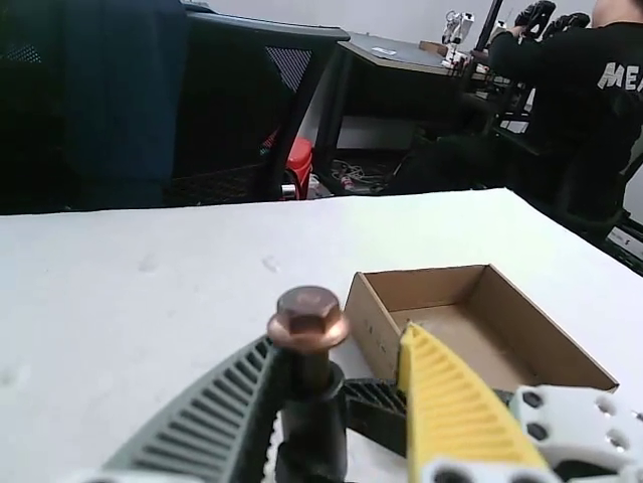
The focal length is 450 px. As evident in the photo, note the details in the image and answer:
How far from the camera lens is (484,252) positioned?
0.618 meters

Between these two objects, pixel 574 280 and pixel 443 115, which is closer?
pixel 574 280

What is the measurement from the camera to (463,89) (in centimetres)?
257.1

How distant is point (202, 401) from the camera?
9.6 centimetres

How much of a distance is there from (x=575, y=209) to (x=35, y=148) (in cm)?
179.4

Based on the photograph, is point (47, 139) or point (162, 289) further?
point (47, 139)

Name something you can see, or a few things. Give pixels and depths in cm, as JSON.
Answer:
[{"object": "bolt", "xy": [308, 315], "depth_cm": 11.2}, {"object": "black sleeve", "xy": [313, 424], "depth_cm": 12.3}]

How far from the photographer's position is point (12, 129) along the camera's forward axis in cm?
60.9

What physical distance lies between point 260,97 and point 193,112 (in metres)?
0.122

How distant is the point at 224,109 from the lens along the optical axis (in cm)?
70.0

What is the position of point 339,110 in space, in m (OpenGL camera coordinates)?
(0.088, 0.738, -2.501)

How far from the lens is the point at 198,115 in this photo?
67.2 cm

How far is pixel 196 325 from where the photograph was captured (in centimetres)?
39.0

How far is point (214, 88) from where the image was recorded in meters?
0.656

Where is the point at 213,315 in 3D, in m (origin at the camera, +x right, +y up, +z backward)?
(-0.098, -0.063, -0.404)

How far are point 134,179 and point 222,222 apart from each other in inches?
6.38

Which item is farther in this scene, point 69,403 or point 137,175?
point 137,175

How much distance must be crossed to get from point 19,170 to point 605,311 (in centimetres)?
80.3
